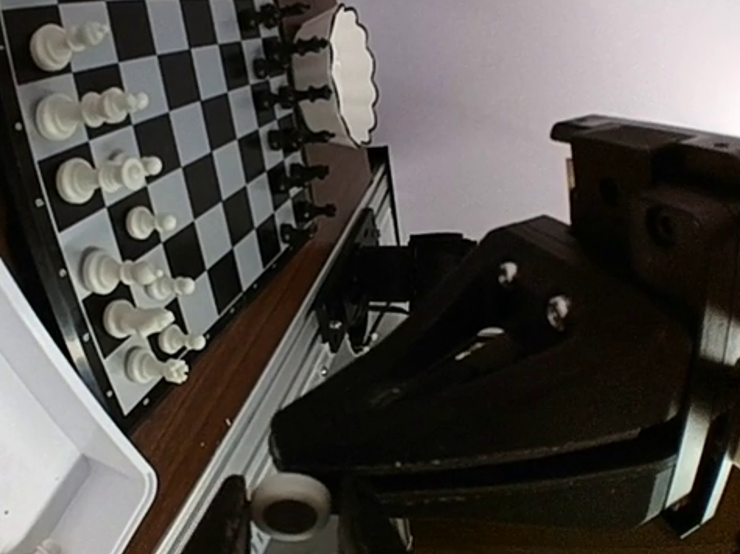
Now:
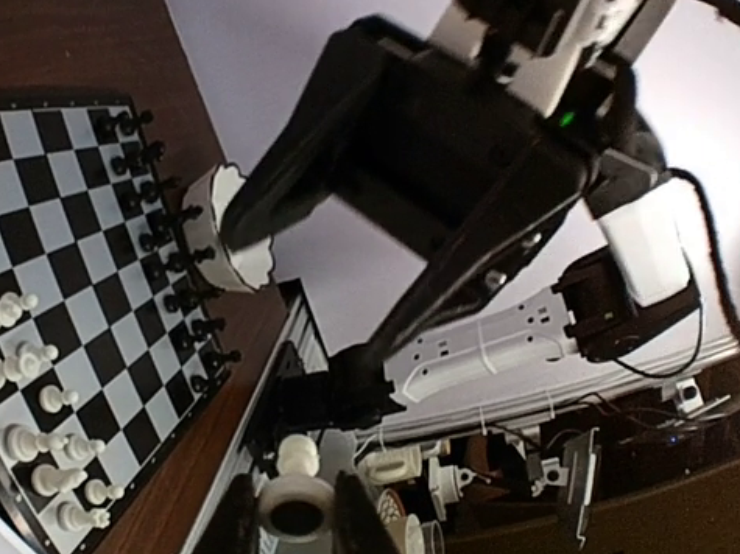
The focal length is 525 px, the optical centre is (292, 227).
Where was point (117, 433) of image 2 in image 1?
[202, 274]
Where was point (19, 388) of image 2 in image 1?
[106, 204]
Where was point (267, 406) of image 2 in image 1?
[340, 273]
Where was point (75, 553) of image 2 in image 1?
[137, 407]
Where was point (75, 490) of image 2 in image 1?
[151, 335]
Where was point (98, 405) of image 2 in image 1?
[187, 238]
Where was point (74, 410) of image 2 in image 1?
[161, 239]
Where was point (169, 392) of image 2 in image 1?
[258, 238]
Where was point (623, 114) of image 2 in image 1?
moved
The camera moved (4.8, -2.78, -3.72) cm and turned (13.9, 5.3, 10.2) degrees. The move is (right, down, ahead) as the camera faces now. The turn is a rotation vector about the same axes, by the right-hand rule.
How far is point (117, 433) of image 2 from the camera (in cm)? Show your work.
In image 1: (202, 274)
Lens distortion: too large to triangulate
Depth ≈ 31.5 cm
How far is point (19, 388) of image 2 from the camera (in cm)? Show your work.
In image 1: (106, 204)
Lens distortion: too large to triangulate
Depth ≈ 25.2 cm
